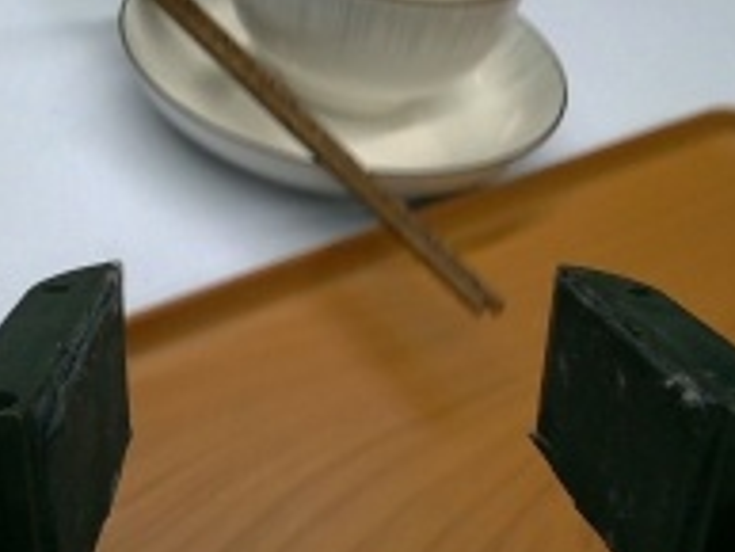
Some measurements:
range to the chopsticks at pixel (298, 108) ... 278 millimetres
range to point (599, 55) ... 445 millimetres
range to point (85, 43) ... 350 millimetres
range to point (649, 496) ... 88 millimetres
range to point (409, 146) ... 333 millimetres
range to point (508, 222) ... 316 millimetres
